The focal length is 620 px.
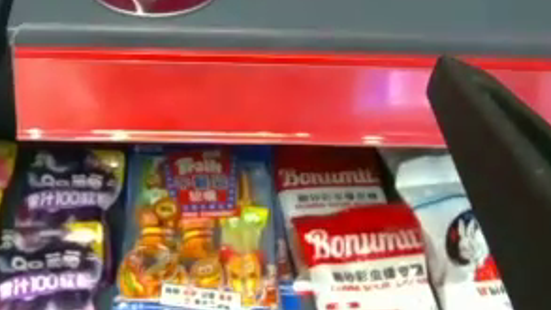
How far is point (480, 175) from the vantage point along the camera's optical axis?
0.385 ft

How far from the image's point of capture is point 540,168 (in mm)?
104

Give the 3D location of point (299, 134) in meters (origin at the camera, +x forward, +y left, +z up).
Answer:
(0.271, -0.009, 0.009)

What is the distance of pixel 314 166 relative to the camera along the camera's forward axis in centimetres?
72.5

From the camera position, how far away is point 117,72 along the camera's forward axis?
0.24 metres

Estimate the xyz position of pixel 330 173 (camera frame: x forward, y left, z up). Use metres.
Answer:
(0.712, -0.055, -0.020)

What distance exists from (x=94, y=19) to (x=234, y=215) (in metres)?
0.41

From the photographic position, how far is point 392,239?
644 mm

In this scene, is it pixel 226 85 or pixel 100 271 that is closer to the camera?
pixel 226 85

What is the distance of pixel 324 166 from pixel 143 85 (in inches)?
19.32

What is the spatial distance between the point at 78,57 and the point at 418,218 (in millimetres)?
491

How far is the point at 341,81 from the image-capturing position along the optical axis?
264 millimetres

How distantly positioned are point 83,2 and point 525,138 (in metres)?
0.20

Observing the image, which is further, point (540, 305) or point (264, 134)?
point (264, 134)

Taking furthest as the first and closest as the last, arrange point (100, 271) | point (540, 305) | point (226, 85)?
point (100, 271)
point (226, 85)
point (540, 305)

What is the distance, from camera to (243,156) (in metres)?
0.69

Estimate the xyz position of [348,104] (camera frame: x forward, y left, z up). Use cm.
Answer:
(26.9, -2.9, 2.1)

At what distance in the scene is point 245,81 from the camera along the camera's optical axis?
0.839 ft

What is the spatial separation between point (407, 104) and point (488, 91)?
15.7 cm

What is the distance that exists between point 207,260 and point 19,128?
1.250 ft

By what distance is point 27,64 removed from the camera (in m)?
0.23

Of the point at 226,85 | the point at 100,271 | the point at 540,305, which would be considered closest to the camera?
the point at 540,305
